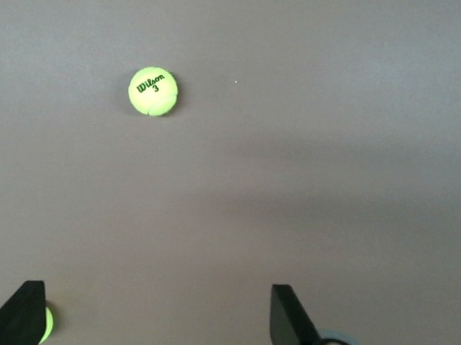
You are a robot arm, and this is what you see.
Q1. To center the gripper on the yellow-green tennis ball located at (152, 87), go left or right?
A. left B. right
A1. A

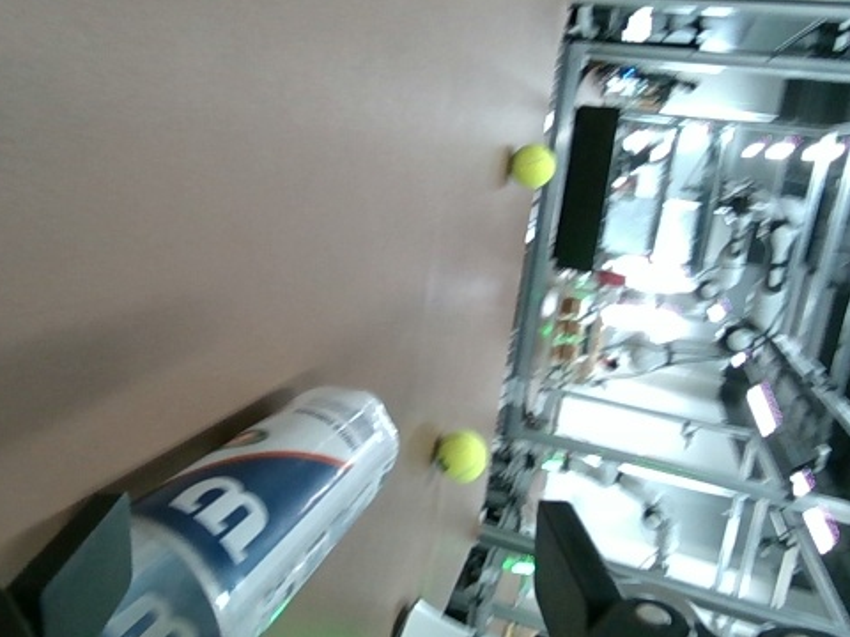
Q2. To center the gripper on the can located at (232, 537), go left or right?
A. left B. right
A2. A

